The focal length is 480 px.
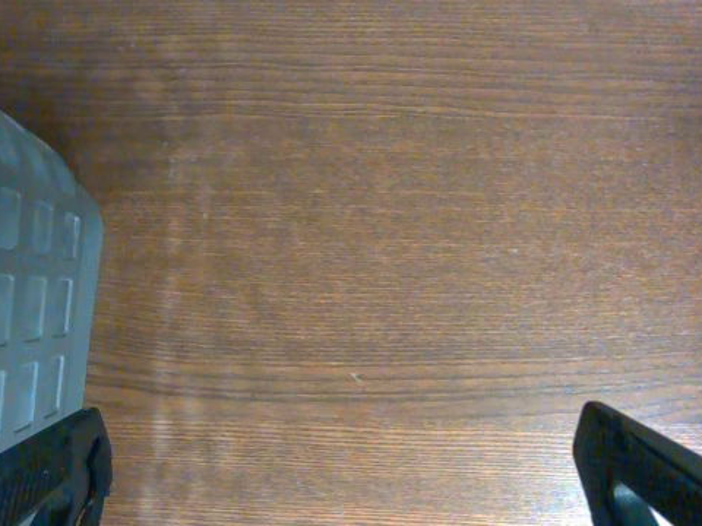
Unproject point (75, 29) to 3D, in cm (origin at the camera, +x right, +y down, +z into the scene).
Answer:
(-17.0, -14.4, 28.8)

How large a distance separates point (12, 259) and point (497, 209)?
23.5 cm

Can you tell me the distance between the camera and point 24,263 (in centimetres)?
19.2

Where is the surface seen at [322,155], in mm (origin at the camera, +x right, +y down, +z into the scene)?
(-17, -62, 276)

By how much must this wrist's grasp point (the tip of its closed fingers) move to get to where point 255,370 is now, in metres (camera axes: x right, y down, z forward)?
(-0.052, 0.027, 0.171)

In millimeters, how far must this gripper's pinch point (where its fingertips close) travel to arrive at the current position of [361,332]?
172

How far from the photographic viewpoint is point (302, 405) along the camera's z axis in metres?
0.264

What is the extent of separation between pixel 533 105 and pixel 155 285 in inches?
9.51

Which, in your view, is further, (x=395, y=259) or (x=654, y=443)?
(x=395, y=259)

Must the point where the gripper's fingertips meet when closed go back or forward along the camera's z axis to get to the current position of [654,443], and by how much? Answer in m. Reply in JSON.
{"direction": "back", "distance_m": 0.018}

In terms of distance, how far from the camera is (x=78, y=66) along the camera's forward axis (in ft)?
0.937

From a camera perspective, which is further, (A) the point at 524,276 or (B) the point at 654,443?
(A) the point at 524,276

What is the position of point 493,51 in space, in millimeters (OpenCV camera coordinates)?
(84, -124, 278)

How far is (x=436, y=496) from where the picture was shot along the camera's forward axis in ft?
0.845

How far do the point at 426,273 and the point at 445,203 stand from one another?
4.2 cm

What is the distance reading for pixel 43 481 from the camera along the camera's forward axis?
0.074 m

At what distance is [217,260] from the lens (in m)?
0.273

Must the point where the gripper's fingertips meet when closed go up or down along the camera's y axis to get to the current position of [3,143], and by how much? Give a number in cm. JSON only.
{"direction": "up", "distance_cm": 7.9}

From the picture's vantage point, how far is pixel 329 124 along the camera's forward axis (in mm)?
278

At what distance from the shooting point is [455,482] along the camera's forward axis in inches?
10.15

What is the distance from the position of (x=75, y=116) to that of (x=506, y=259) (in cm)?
26.9

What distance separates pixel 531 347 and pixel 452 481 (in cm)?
8.5

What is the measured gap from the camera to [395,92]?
0.278 m

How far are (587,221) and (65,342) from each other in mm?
287

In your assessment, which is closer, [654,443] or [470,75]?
[654,443]
